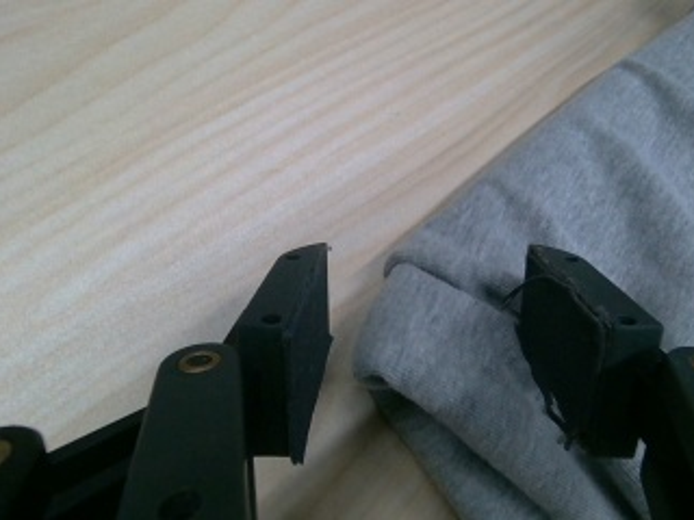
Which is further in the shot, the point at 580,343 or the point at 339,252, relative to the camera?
the point at 339,252

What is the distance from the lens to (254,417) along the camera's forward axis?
76 millimetres

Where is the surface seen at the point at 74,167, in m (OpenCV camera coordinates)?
(-0.072, -0.025, 0.131)

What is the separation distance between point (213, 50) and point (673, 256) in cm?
14.6

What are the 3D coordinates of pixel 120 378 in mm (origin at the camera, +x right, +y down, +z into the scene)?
(-50, 26, 110)

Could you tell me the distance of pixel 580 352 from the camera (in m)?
0.073

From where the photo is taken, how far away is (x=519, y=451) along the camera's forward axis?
0.077 meters

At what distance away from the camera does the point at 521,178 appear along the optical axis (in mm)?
123

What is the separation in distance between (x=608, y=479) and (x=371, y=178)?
98 mm

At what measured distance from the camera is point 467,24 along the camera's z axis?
183 mm

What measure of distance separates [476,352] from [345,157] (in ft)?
0.272

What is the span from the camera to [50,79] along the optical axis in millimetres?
143

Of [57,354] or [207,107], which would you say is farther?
[207,107]

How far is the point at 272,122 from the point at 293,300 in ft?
0.279

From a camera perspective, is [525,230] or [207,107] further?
[207,107]

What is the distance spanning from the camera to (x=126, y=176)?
0.434 feet

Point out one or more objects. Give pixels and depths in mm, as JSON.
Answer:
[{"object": "garment", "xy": [688, 217], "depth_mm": 107}]

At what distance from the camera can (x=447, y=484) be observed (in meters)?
0.086
